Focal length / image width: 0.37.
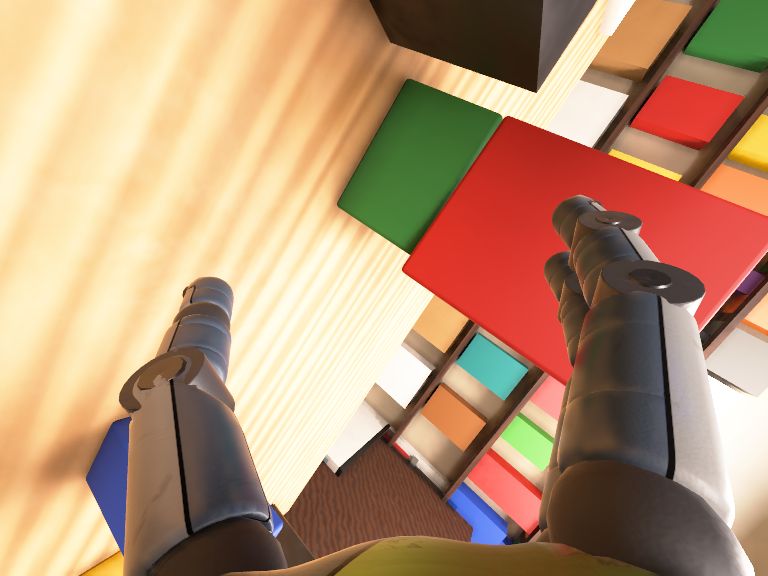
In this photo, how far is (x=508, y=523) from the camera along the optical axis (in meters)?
2.035

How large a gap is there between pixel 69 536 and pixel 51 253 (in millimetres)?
367

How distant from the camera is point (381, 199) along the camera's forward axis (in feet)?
1.101

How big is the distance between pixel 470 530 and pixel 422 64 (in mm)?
2507

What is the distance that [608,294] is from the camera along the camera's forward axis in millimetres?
66

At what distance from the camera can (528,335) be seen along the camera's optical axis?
0.257m

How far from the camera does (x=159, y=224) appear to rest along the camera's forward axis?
0.224m

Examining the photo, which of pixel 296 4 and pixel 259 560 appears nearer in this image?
pixel 259 560

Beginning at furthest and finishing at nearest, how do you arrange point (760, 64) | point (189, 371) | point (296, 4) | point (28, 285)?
point (760, 64) > point (296, 4) > point (28, 285) > point (189, 371)

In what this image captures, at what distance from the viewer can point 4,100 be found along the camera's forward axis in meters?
0.141

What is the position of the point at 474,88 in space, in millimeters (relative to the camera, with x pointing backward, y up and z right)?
(-455, 298, 135)

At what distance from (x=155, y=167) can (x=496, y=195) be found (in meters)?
0.268

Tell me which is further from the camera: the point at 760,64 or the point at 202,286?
the point at 760,64

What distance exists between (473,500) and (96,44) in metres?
2.559

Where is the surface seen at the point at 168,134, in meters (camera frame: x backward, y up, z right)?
(-0.197, 0.100, -0.140)

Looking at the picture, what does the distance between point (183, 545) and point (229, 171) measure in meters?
0.253

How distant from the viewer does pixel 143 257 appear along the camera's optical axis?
0.752 ft

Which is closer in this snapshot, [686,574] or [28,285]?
[686,574]

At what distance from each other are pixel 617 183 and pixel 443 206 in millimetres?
142

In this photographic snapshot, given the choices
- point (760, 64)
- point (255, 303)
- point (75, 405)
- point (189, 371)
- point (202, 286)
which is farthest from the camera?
point (760, 64)

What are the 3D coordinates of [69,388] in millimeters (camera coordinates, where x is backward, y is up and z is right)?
(-243, -80, -252)

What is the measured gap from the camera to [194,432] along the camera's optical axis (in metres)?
0.062

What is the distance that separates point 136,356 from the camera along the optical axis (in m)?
0.274
